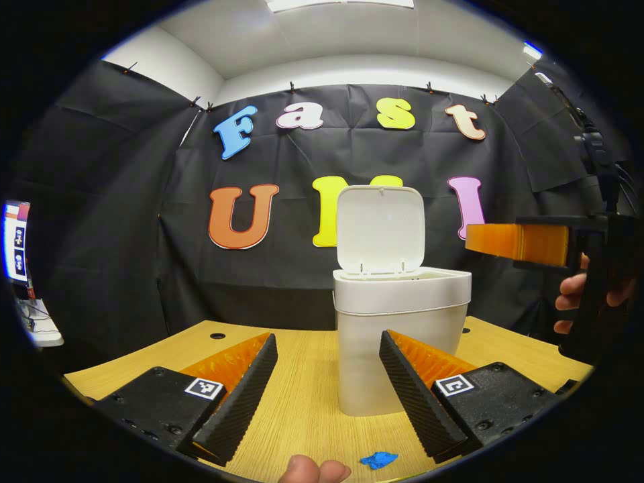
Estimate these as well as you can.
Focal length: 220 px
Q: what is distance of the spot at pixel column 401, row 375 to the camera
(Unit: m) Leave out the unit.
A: 0.10
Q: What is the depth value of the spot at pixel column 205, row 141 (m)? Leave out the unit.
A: 0.84
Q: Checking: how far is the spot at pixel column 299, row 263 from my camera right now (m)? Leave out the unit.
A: 0.77
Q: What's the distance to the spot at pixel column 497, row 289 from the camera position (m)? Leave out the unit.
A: 0.65
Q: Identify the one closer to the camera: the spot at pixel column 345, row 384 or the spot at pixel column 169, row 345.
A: spot at pixel column 345, row 384
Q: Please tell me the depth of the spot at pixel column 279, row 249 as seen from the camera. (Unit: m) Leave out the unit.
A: 0.78
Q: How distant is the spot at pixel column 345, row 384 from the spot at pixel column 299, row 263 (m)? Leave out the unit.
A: 0.56
